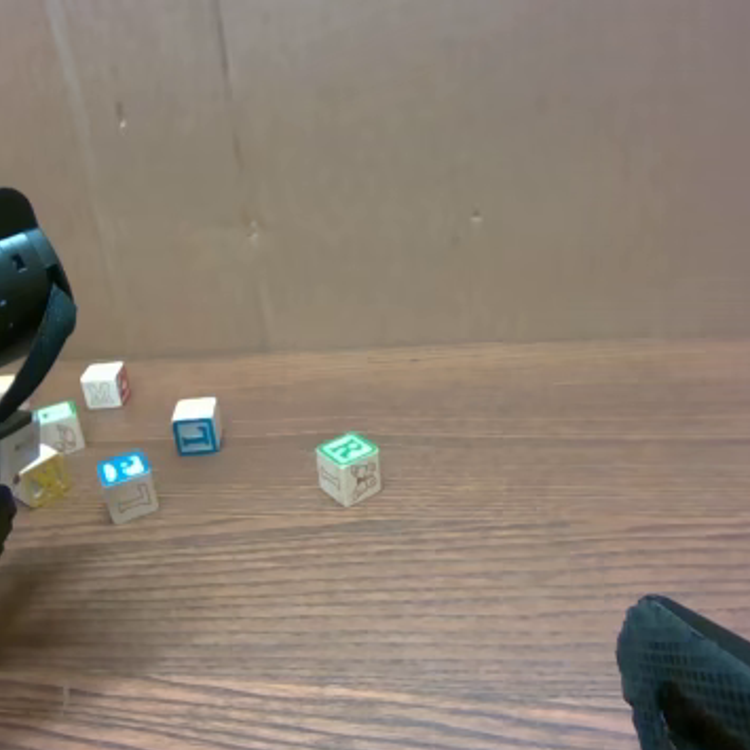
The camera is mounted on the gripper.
### Verify: width of the green-faced cube at (349, 455) > 6 centimeters?
No.

### Let me know the depth of the wooden cube at (43, 495). Tell me briefly.
46.3 centimeters, roughly.

### How far from the blue-faced cube at (123, 472) is the green-faced cube at (349, 455)? Tell me briefly.
approx 14.3 centimeters

